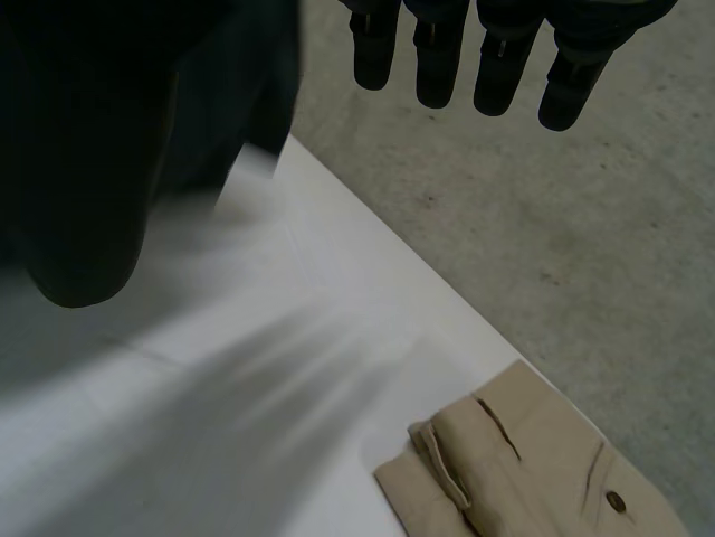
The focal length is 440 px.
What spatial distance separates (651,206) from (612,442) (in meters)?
0.337

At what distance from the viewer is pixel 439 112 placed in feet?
2.119

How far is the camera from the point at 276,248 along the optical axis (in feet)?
1.357

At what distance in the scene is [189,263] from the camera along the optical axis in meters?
0.317

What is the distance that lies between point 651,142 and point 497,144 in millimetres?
187

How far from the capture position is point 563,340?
631mm

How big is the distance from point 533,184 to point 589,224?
9.1 cm

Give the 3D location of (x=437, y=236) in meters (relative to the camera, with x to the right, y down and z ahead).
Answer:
(0.129, -0.044, 0.680)

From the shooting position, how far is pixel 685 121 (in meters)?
0.531

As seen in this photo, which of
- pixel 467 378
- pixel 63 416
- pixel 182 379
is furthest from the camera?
pixel 467 378

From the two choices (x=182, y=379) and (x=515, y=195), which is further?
(x=515, y=195)

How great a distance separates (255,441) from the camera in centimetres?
24.3

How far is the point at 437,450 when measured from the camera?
0.283m

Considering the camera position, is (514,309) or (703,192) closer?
(703,192)

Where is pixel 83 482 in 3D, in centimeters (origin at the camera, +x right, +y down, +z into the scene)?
(-11.0, 8.8, 17.7)

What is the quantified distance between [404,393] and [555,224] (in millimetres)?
374

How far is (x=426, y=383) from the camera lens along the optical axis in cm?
40.7
